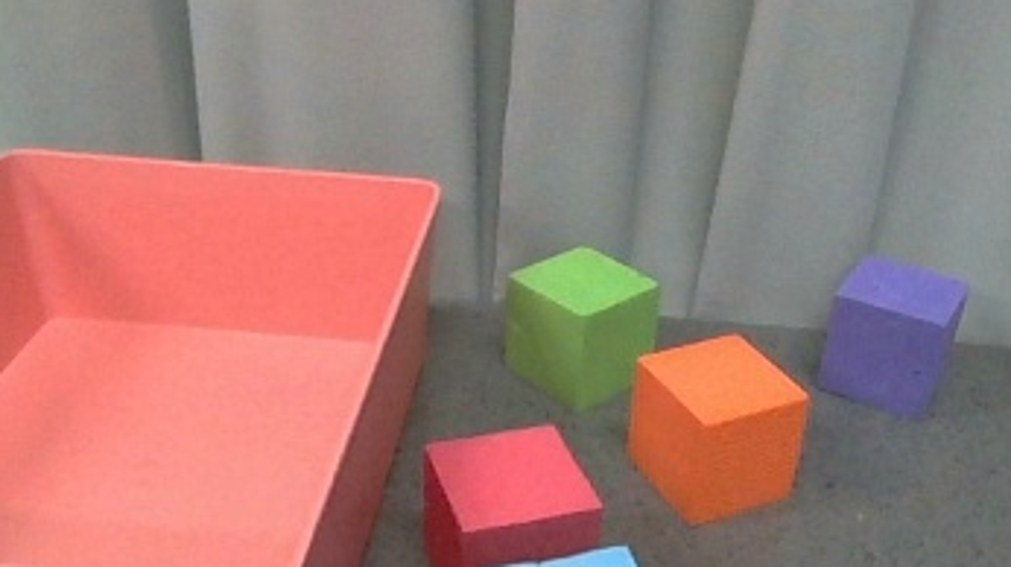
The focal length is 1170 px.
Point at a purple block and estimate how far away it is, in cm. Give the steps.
Location: (892, 311)
Edges: (870, 401), (911, 263)
Apparent size = √((911 − 870)² + (401 − 263)²) = 144 px
Real size ≈ 8.0 cm
Distance = focal length × real size ÷ apparent size = 1170 × 8.0 ÷ 144 = 65.0 cm
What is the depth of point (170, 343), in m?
0.66
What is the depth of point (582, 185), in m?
0.68
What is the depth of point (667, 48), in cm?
64.6
